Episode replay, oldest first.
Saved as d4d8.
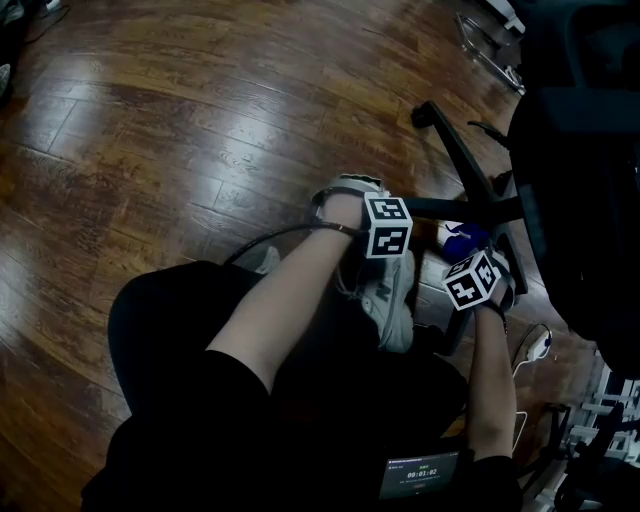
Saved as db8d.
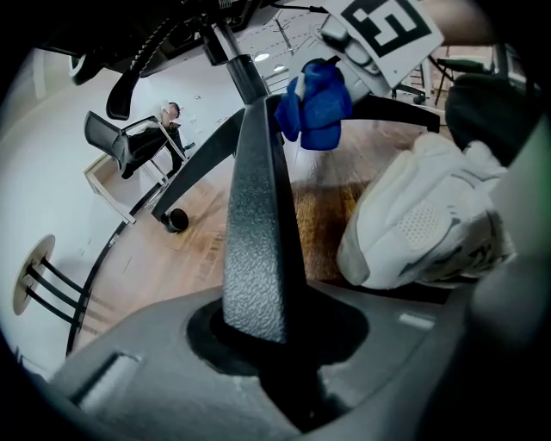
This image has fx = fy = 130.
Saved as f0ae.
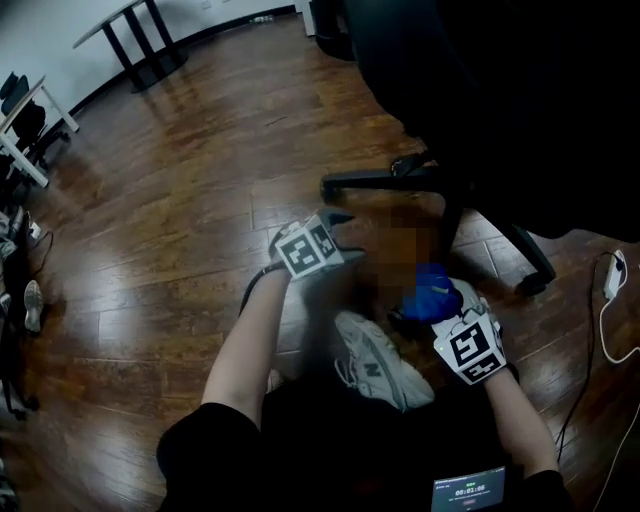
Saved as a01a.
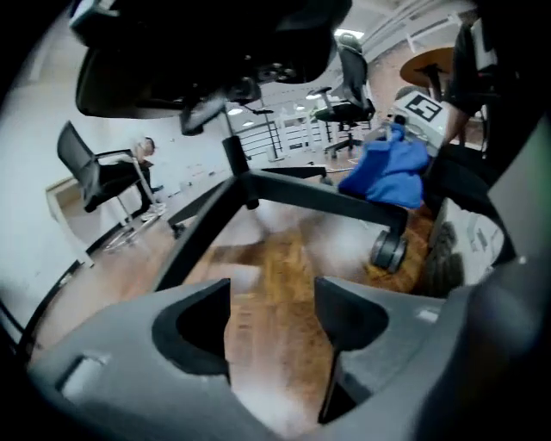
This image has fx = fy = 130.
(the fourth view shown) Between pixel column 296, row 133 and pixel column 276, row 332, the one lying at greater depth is pixel column 296, row 133.
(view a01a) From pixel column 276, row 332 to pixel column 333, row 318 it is 133 mm.
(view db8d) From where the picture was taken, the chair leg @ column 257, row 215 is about 74 mm away.
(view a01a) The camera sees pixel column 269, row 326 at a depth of 156 mm.
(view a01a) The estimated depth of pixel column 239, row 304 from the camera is 195 mm.
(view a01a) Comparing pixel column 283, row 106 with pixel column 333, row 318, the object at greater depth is pixel column 283, row 106.
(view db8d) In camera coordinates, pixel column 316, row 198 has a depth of 214 mm.
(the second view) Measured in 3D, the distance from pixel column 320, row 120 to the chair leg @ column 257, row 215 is 136 mm.
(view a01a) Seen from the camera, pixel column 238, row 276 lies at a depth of 248 mm.
